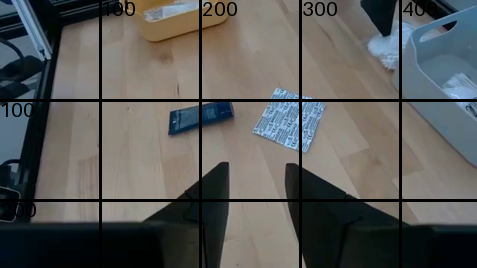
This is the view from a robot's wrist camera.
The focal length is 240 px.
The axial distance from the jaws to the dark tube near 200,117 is 24.8 centimetres.
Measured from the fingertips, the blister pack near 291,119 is 26.3 centimetres away.
